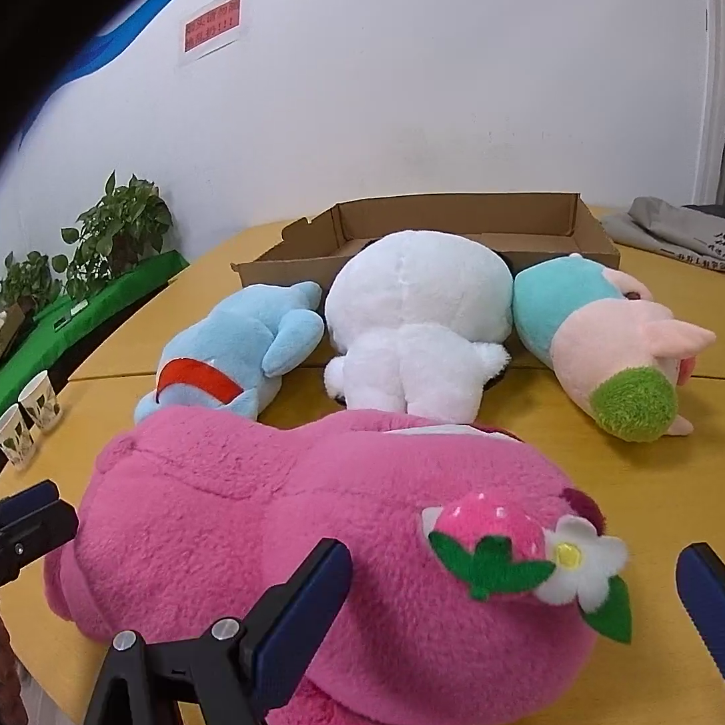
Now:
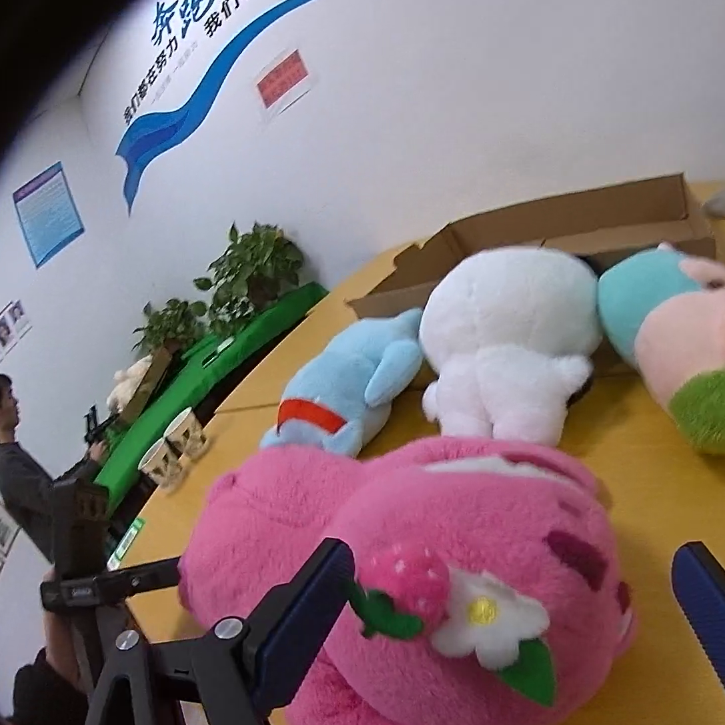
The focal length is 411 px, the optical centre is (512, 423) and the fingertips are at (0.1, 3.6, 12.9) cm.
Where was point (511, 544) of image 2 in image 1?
[539, 499]
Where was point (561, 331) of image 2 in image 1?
[481, 318]
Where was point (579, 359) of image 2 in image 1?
[497, 347]
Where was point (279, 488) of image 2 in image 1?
[201, 452]
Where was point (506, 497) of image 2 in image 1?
[513, 457]
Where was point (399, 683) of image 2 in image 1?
[426, 671]
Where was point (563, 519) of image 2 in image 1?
[565, 479]
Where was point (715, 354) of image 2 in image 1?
[641, 353]
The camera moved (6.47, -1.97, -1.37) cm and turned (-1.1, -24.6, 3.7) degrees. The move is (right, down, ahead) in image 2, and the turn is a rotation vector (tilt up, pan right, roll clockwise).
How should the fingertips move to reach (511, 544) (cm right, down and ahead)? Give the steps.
Same point in image 1: (539, 499)
Lens distortion: small
Corrected for the turn = (539, 499) rotated by (1.1, 24.6, -3.7) degrees = (739, 492)
Shift in x = 739 - 511 = 228 px
Pixels from centre = 739 - 512 = 227 px
Depth = (focal length * move right - pixels from centre * move ahead) / shift = (411 * 6.47 - 227 * (-1.37)) / 228 = (2659.17 - (-310.99)) / 228 = 2970.16 / 228 = 13.0 cm
Right of the camera = (x - centre x) * depth / focal length = (511 - 512) * 13.0 / 411 = 0.0 cm
Down from the camera = (y - centre y) * depth / focal length = (544 - 423) * 13.0 / 411 = 3.8 cm
Offset = (right, down, depth) - fingertips = (0.0, 3.8, 13.0) - (0.1, 3.6, 12.9) = (-0.1, 0.2, 0.1) cm
Would closing now pinch that exact spot? yes
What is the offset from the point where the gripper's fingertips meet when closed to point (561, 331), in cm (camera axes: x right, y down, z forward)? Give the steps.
Same point in image 1: (481, 318)
Lens distortion: small
Corrected for the turn = (481, 318) rotated by (1.1, 24.6, -3.7) degrees = (656, 299)
Shift in x = 656 - 561 = 95 px
Pixels from centre = 656 - 512 = 144 px
Depth = (focal length * move right - pixels from centre * move ahead) / shift = (411 * 6.47 - 144 * (-1.37)) / 95 = (2659.17 - (-197.28)) / 95 = 2856.45 / 95 = 30.1 cm
Right of the camera: about 3.7 cm
Down from the camera: about -6.9 cm
Offset = (right, down, depth) - fingertips = (3.7, -6.9, 30.1) - (0.1, 3.6, 12.9) = (3.6, -10.5, 17.2) cm
Would closing now pinch that exact spot? no
